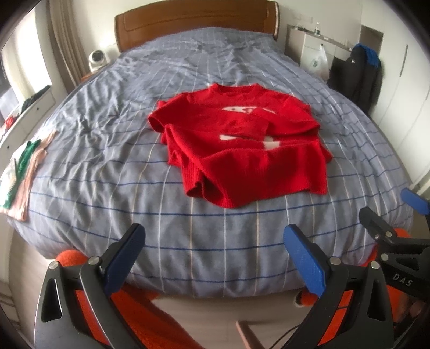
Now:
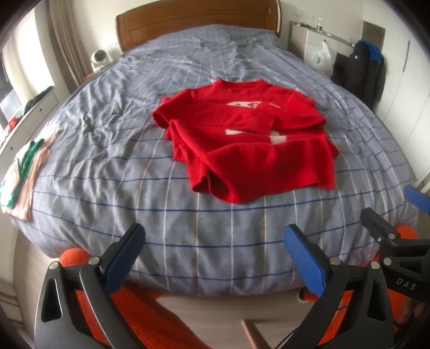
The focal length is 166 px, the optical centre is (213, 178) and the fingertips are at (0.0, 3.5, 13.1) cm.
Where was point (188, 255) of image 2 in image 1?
[182, 257]
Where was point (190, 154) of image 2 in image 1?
[185, 159]
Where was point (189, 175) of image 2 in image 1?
[184, 180]
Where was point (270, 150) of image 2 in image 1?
[263, 156]
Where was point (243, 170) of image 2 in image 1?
[236, 175]
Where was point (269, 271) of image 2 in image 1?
[261, 273]
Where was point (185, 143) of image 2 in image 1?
[180, 148]
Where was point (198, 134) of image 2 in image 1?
[193, 139]
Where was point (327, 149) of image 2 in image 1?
[320, 154]
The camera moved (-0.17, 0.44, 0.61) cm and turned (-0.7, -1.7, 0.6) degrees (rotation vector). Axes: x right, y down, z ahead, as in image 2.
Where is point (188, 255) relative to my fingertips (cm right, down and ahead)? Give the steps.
Same point in image 1: (182, 257)
Lens distortion: small
Corrected for the turn = (182, 257) rotated by (0.7, 1.7, -0.6) degrees = (188, 254)
Disparity in y = 254 − 255 = -1 px, too small to triangulate
Estimated depth ≈ 21.4 cm
Right of the camera ≈ -3.6 cm
Down from the camera ≈ 10.9 cm
From the fingertips = (right, down, depth) − fingertips = (-3.6, 10.9, 21.4) − (0.0, 3.5, 13.1) = (-3.6, 7.4, 8.3) cm
Between the fingers? no
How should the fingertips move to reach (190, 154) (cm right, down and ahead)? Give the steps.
Same point in image 1: (185, 159)
Lens distortion: small
Corrected for the turn = (185, 159) rotated by (0.7, 1.7, -0.6) degrees = (190, 157)
Disparity in y = 157 − 154 = 3 px, too small to triangulate
Estimated depth ≈ 25.1 cm
Right of the camera = (x − centre x) × depth / focal length = (190 − 213) × 25.1 / 166 = -3.5 cm
Down from the camera = (y − centre y) × depth / focal length = (154 − 178) × 25.1 / 166 = -3.6 cm
From the fingertips = (right, down, depth) − fingertips = (-3.5, -3.6, 25.1) − (0.0, 3.5, 13.1) = (-3.5, -7.1, 12.0) cm
Between the fingers? no
